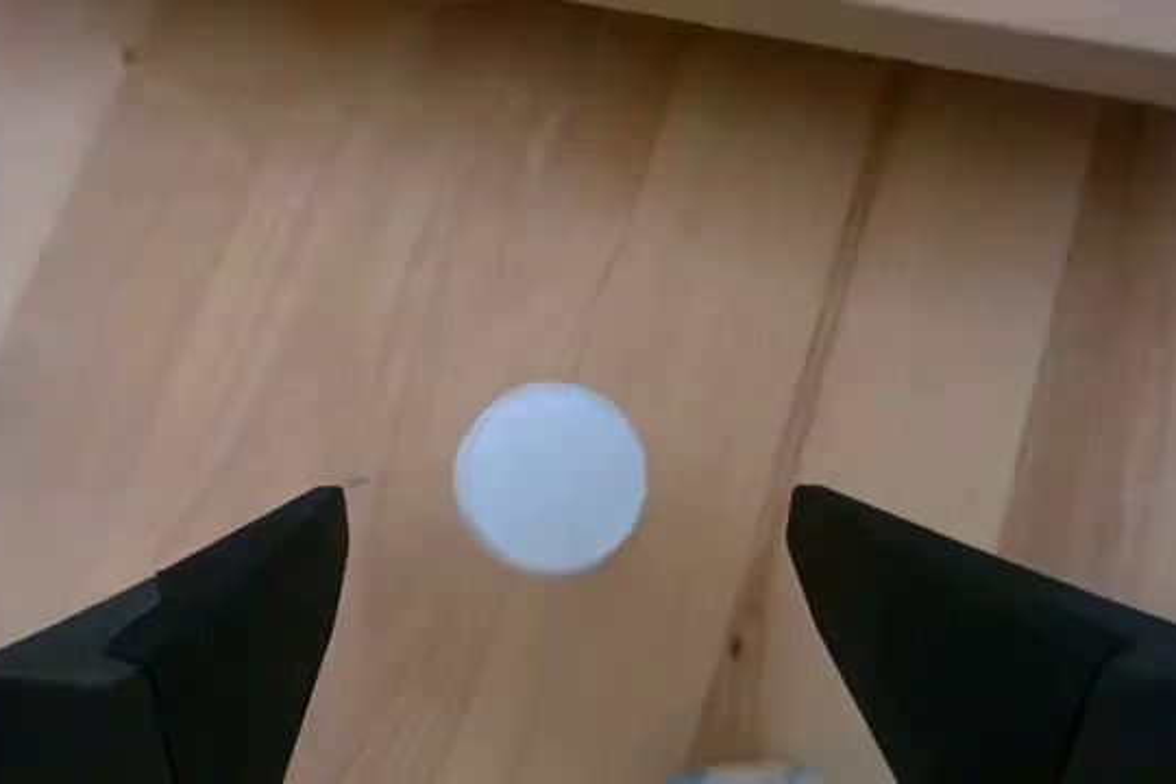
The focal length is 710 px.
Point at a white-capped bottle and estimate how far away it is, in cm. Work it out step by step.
Pixel: (549, 478)
Endpoints: (483, 546), (620, 409)
Size in the image = √((620 - 483)² + (546 - 409)²) = 194 px
Real size ≈ 2.8 cm
Distance from the camera = focal length · real size / size in the image = 710 · 2.8 / 194 = 10.2 cm
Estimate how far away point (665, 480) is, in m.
0.16
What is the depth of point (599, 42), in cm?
18.1
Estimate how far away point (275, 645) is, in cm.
8.3
